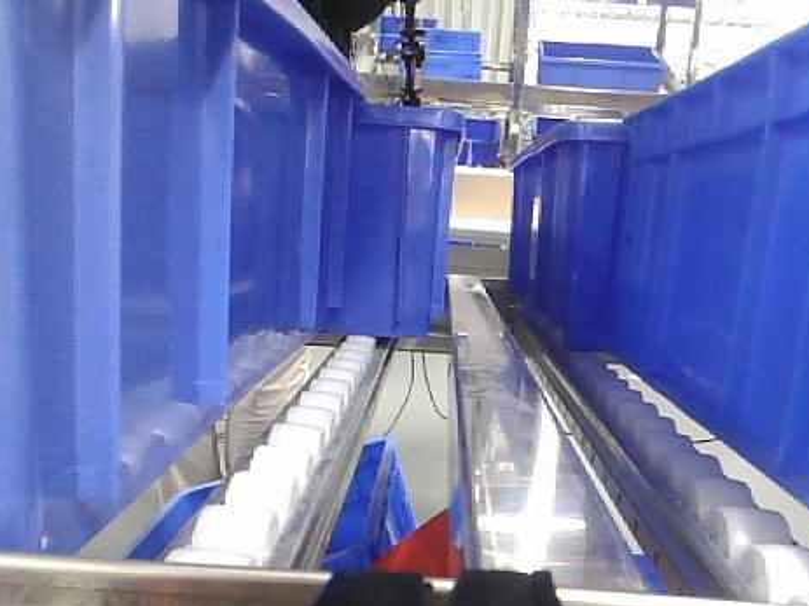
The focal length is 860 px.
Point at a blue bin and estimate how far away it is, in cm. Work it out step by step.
Pixel: (387, 292)
Opposite edges: (381, 334), (404, 108)
Span in pixels = sqrt((404 - 381)^2 + (334 - 108)^2) = 227 px
True span: about 17.3 cm
Depth = focal length * true span / span in pixels = 860 * 17.3 / 227 = 65.5 cm
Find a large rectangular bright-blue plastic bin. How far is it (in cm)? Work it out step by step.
Pixel: (566, 287)
Opposite edges: (563, 334), (572, 121)
Span in pixels = sqrt((572 - 563)^2 + (334 - 121)^2) = 213 px
True span: about 15.8 cm
Depth = focal length * true span / span in pixels = 860 * 15.8 / 213 = 63.8 cm
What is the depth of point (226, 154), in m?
0.318
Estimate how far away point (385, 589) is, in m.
0.098
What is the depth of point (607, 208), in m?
0.623
